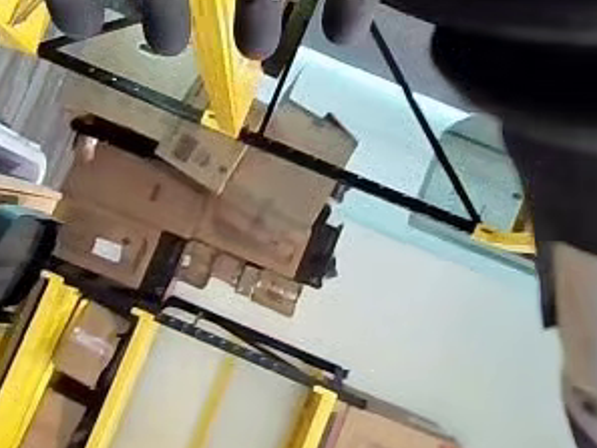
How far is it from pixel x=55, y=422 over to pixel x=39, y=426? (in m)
Straight line: 0.062 m.

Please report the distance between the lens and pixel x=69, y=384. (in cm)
It's about 234.6 cm away.

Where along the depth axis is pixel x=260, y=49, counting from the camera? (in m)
Estimated at 0.175 m.

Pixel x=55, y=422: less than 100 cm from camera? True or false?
false

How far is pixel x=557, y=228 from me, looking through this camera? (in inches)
I'd say 3.3 in.

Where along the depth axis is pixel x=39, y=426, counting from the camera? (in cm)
Looks like 230.6 cm.

